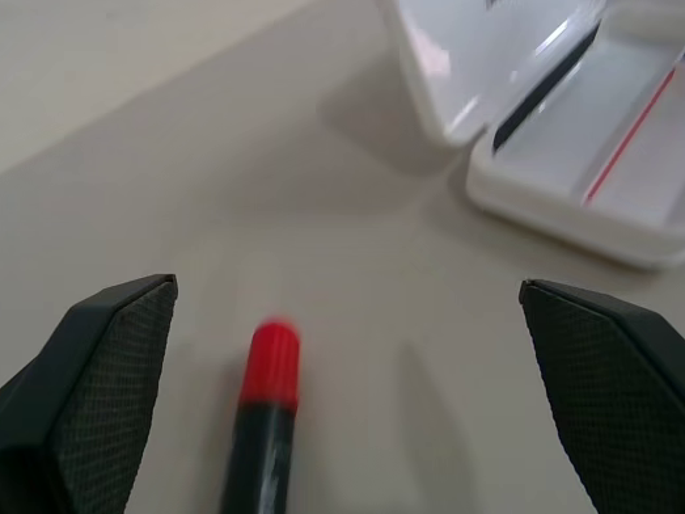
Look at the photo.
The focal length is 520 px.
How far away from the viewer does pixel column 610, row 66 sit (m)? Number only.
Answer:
0.283
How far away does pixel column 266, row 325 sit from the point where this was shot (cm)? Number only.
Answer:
16.5
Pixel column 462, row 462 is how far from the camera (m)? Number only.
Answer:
0.142
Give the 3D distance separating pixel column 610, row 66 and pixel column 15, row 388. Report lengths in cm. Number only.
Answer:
31.2
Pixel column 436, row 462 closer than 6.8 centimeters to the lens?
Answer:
no
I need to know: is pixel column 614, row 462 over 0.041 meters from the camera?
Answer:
yes
